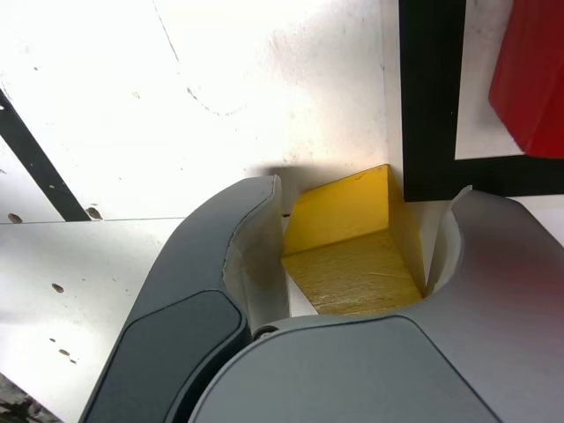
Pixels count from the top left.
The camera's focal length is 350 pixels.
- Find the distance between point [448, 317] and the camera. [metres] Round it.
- About 0.06 metres.
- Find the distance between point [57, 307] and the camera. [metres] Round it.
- About 0.28 metres.
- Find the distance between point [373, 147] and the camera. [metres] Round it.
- About 0.13 metres.
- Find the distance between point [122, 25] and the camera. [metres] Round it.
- About 0.12 metres.
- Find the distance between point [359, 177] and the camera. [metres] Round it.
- About 0.13 metres.
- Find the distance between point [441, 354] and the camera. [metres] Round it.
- About 0.05 metres.
